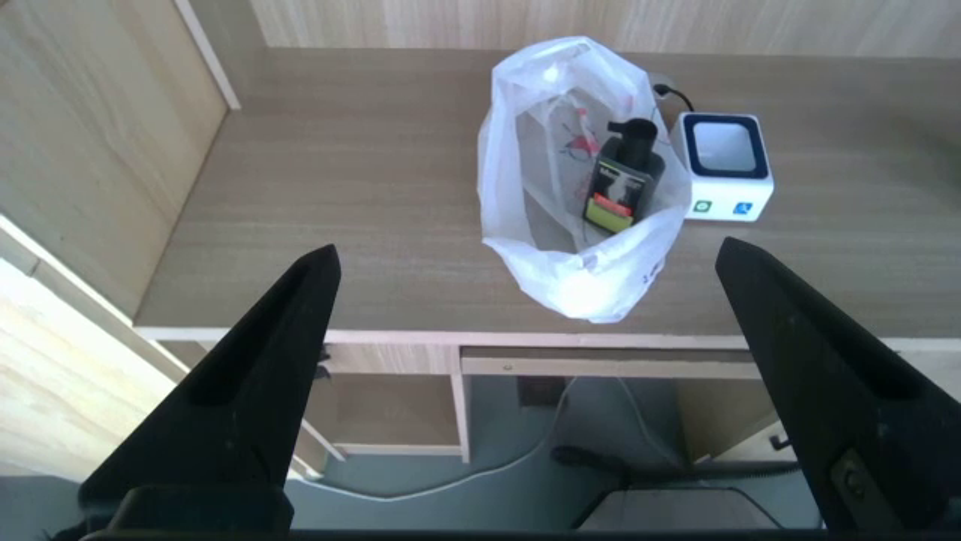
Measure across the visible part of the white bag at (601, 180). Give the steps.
True span: about 21.3 cm
Endpoints: (479, 180), (688, 180)
Span in pixels = 688 - 479 = 209 px
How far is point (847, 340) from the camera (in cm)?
8.9
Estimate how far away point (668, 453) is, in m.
1.075
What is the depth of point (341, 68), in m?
0.696
